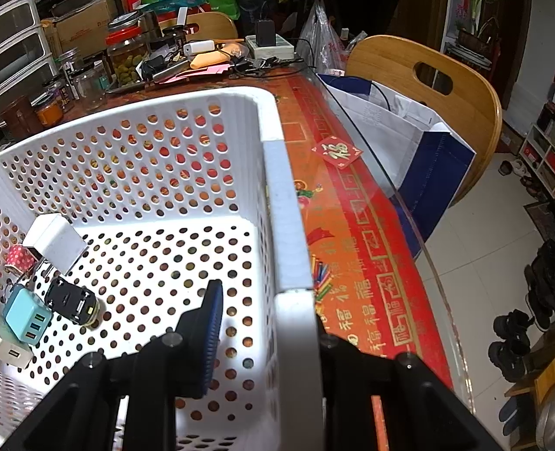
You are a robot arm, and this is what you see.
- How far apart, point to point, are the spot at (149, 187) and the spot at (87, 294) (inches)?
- ~4.2 inches
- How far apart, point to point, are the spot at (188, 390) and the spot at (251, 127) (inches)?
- ~5.9 inches
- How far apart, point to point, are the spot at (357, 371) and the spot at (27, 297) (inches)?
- ~10.1 inches
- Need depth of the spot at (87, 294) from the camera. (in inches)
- ~6.6 inches
